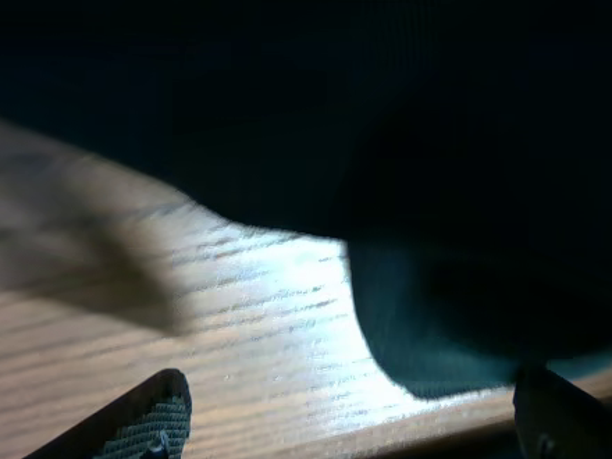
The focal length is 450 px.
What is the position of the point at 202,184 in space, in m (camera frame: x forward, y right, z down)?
(0.083, -0.018, -0.008)

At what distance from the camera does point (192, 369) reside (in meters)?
0.113

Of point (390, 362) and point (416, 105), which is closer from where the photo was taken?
point (416, 105)

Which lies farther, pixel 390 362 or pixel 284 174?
pixel 390 362

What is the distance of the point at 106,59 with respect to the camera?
7.1 centimetres

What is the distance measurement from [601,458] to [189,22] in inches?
3.47

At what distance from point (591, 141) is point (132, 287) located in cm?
9.6

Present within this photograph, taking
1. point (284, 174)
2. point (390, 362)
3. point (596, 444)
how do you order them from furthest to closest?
point (390, 362)
point (284, 174)
point (596, 444)

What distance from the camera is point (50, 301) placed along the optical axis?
9.7cm

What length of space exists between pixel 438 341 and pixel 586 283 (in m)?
0.037

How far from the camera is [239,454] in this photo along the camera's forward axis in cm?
13.8

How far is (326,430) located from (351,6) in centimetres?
11.5

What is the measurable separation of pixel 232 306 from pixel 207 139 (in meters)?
0.040

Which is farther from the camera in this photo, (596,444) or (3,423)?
(3,423)

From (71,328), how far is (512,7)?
0.348 feet

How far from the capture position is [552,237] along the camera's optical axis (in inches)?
3.63

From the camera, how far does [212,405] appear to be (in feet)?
0.402

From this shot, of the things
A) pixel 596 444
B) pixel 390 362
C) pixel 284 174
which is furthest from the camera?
pixel 390 362

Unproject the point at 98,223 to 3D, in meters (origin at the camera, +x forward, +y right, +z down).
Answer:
(0.087, -0.038, -0.001)

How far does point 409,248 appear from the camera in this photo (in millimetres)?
92

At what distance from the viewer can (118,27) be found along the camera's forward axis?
0.224ft

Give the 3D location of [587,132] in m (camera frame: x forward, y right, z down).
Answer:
(0.081, 0.054, -0.019)

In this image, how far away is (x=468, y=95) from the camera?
76 millimetres
